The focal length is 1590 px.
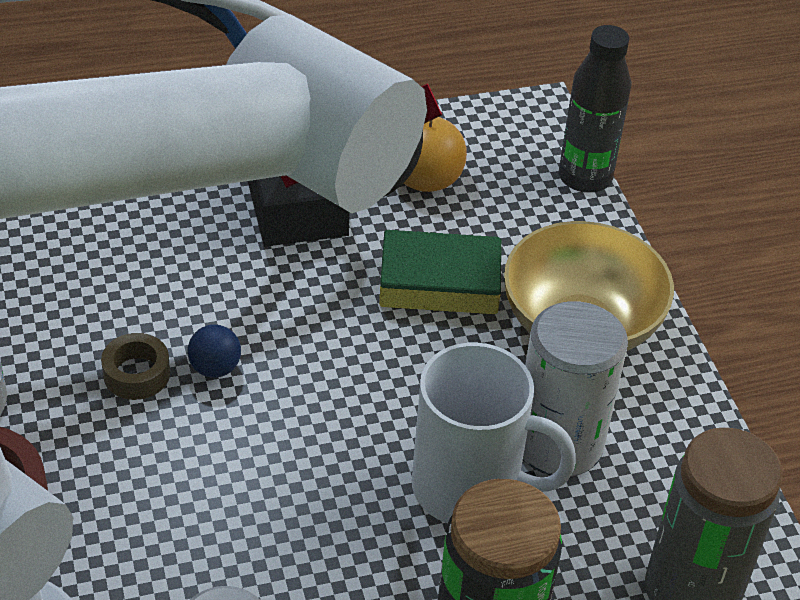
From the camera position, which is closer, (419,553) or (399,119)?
(399,119)

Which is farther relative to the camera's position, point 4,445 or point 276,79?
point 4,445

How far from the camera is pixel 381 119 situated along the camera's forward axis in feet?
2.680

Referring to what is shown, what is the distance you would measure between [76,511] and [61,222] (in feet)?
0.954

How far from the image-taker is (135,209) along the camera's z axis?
1.316 metres

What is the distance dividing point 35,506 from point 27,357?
0.345 m

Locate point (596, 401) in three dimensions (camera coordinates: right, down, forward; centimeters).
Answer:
(13.4, 6.9, 108.6)

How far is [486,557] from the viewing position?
961 millimetres

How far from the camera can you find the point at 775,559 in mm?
1108

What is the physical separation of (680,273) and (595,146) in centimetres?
135.5

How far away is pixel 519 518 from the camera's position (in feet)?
3.221

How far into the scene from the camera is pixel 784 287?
2.627 m

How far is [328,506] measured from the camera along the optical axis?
1121 millimetres

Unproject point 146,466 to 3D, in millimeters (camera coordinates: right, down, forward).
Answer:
(-181, 119, 1137)

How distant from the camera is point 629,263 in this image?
1.264 m

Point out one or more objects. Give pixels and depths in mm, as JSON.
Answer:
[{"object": "sponge", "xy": [441, 272], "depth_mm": 1244}, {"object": "ball", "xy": [214, 351], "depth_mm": 1168}]

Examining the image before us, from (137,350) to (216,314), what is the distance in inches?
2.89

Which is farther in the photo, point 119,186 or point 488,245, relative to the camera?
point 488,245
